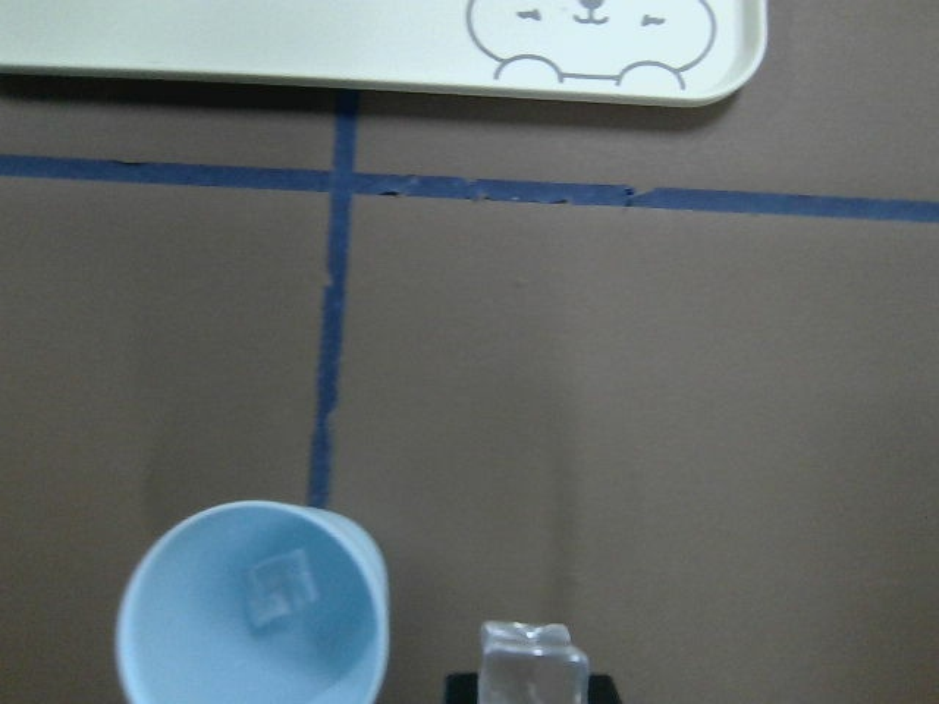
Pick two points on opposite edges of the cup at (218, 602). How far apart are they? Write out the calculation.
Actual span ≈ 7.6 cm
Edges: (122, 602), (388, 602)
Apparent span = 388 - 122 = 266 px
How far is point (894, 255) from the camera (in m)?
0.295
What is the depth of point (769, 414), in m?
0.285
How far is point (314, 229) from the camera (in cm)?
29.6
